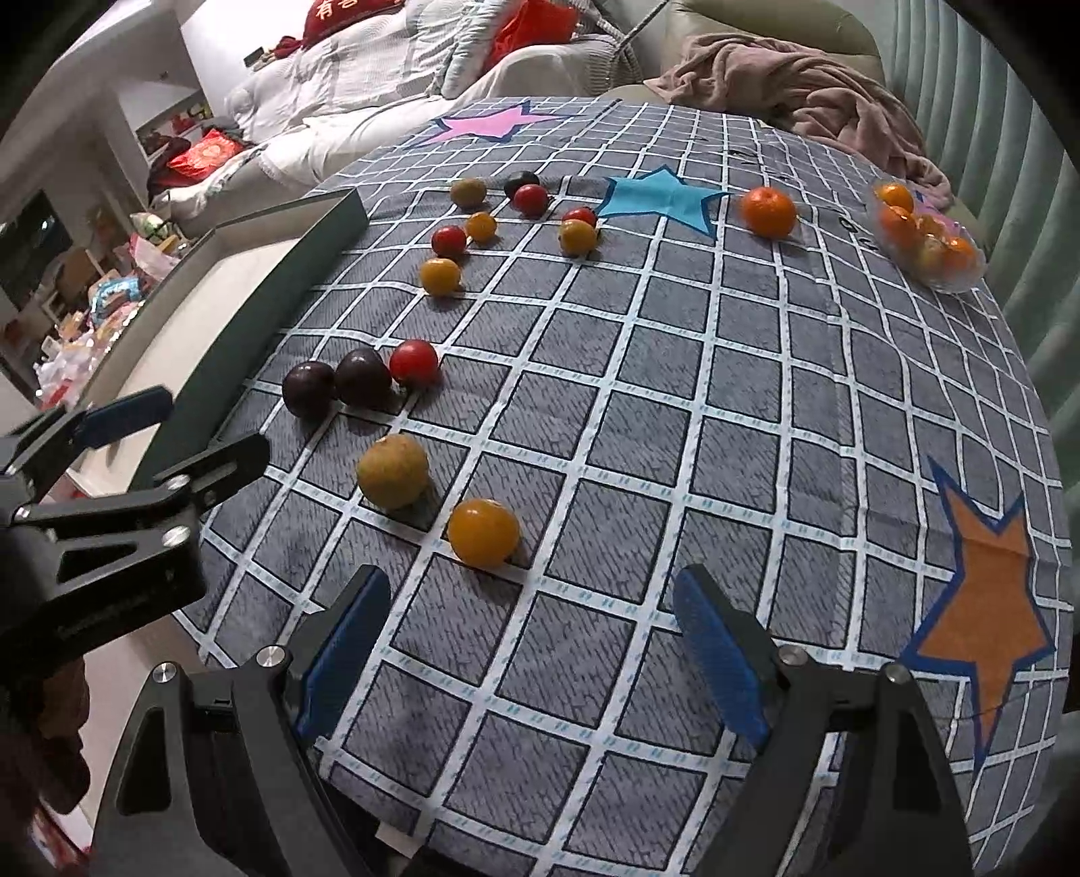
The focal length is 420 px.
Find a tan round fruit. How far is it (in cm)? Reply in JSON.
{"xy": [391, 473], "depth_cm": 13.6}
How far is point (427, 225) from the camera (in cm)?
26.1
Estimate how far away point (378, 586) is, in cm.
10.4
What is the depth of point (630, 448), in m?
0.15
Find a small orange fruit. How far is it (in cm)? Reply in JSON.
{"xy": [770, 214], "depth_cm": 20.0}
